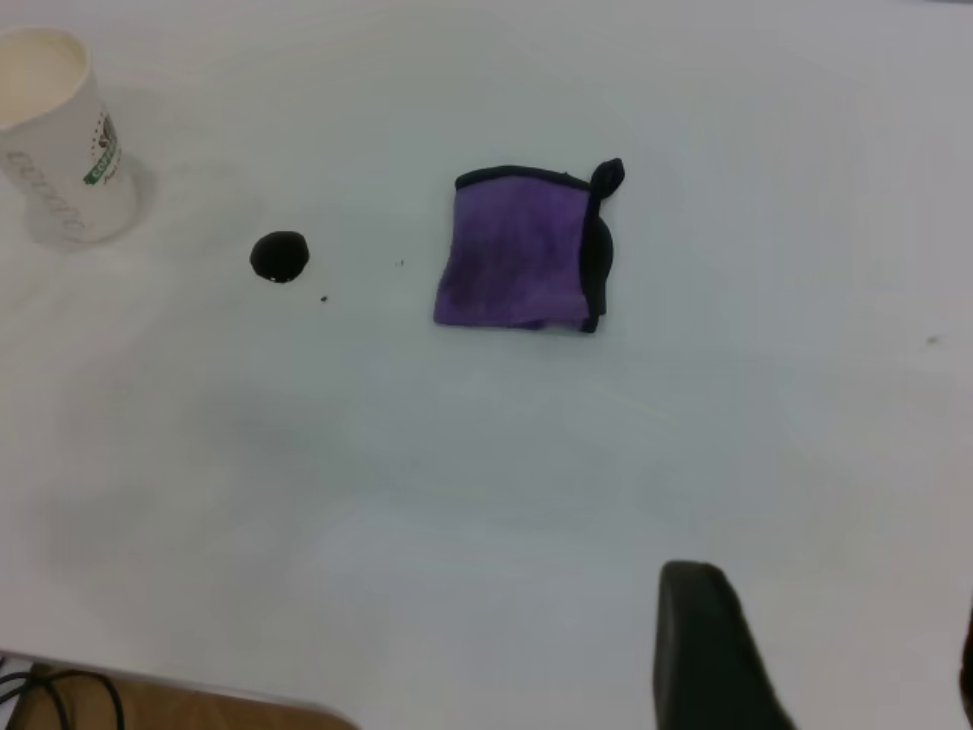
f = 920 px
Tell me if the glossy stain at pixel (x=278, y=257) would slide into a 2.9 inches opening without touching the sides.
Yes
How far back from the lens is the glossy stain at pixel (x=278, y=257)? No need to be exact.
0.61 meters, roughly.
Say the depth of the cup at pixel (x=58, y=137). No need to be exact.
Roughly 0.53 meters from the viewpoint.
